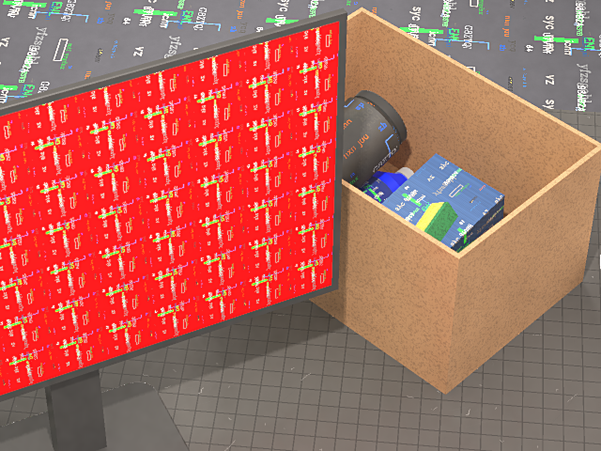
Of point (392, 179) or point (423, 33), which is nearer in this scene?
point (392, 179)

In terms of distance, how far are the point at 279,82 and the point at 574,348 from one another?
1.937 ft

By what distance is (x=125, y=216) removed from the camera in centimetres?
175.5

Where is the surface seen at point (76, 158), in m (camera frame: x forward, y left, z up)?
(1.678, 0.211, 0.063)

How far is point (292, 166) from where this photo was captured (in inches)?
71.43

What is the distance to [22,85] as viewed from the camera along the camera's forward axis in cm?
360.5

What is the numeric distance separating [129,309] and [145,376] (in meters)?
0.25

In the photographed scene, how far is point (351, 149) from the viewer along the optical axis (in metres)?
2.15

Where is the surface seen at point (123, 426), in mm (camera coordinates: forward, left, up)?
(2008, 200, -226)

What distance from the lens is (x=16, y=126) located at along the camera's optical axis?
1621 millimetres

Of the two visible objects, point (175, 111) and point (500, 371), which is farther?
point (500, 371)

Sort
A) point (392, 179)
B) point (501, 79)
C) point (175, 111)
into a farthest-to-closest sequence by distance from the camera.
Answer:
1. point (501, 79)
2. point (392, 179)
3. point (175, 111)

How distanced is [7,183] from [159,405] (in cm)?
45.8

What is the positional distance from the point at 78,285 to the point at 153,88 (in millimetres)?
240

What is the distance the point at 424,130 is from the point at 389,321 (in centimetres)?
30.7

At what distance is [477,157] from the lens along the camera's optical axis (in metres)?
2.21

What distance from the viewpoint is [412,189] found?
6.976 ft

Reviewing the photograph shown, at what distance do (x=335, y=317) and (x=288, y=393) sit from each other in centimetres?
13.3

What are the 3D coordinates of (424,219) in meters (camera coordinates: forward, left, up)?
(2.084, -0.146, 0.007)

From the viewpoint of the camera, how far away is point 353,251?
2046mm

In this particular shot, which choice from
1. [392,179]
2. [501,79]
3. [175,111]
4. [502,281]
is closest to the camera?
[175,111]

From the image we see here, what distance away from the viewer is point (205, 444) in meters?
2.00
